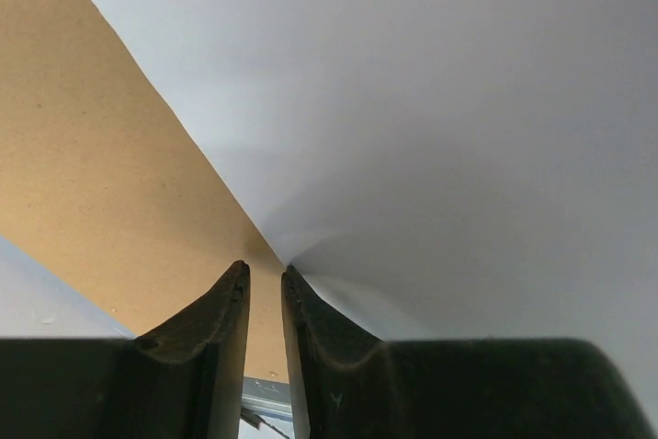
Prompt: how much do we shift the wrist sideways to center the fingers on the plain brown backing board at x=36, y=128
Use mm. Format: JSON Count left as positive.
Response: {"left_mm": 74}

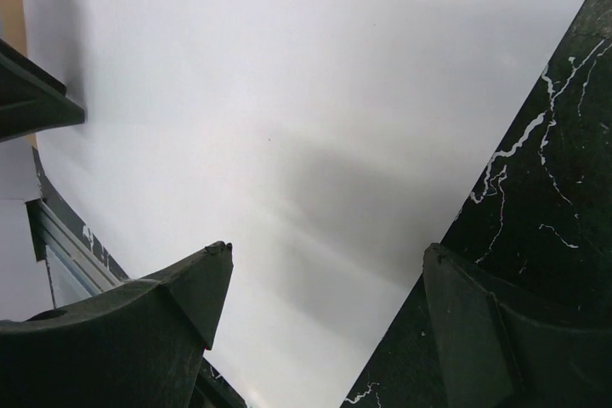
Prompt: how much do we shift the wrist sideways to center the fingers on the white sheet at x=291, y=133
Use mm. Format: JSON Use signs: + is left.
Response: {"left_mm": 16}

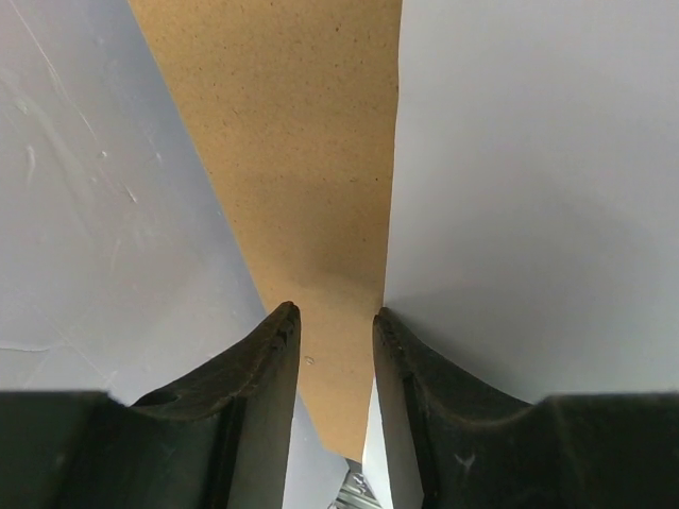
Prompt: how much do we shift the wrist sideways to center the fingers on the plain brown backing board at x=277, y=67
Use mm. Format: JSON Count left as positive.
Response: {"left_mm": 12}

